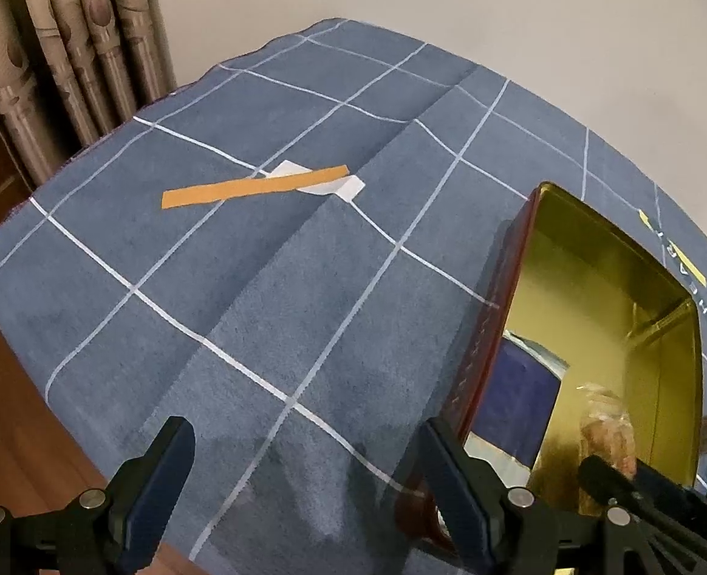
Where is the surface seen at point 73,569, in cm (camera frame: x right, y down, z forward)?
(-4.8, 4.9, 3.7)

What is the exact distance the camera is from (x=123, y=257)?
0.21 metres

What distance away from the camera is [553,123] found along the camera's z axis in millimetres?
393

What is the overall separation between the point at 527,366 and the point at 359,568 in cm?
13.9

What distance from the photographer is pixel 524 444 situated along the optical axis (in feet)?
0.56

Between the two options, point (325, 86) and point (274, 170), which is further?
point (325, 86)

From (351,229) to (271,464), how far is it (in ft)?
0.48

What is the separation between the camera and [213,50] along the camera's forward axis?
0.66 meters

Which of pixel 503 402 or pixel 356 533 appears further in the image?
pixel 503 402

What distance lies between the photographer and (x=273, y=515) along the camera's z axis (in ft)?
0.49

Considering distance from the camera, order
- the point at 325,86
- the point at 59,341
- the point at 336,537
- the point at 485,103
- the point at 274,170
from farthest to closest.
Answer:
the point at 485,103
the point at 325,86
the point at 274,170
the point at 59,341
the point at 336,537

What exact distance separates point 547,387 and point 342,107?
0.29 meters

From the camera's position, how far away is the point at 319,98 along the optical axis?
0.33m

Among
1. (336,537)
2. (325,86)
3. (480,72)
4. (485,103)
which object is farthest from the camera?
(480,72)

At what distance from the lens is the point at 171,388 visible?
169mm

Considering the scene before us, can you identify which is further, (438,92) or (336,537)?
(438,92)

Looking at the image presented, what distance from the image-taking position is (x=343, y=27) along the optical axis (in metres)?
0.46

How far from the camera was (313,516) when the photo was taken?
151 mm

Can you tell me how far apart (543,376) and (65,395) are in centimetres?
27.6

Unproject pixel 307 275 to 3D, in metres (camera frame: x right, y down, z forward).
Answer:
(-0.026, -0.007, 0.210)

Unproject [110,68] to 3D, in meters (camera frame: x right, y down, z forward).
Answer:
(-0.524, -0.523, 0.612)

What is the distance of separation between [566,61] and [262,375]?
51.5cm

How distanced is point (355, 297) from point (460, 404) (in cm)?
8.6
